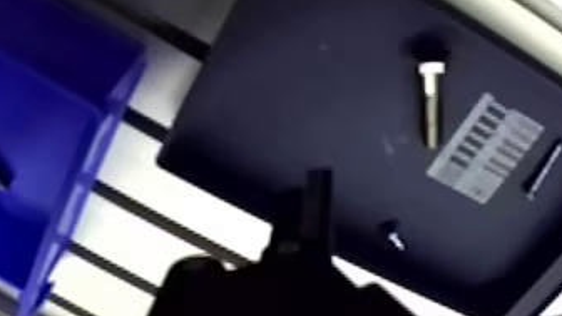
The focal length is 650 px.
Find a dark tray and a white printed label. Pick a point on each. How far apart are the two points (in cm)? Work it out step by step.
Dark tray: pixel (303, 97), depth ≈ 29.4 cm
White printed label: pixel (497, 132), depth ≈ 29.9 cm
Gap in the image plane ≈ 9.2 cm
Depth gap = 29.9 − 29.4 = 0.5 cm
Total distance = √(gap in the image plane² + depth gap²) = √(9.2² + 0.5²) = 9.2 cm
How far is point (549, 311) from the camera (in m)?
0.353
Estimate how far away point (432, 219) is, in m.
0.322
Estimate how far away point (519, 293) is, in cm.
32.4
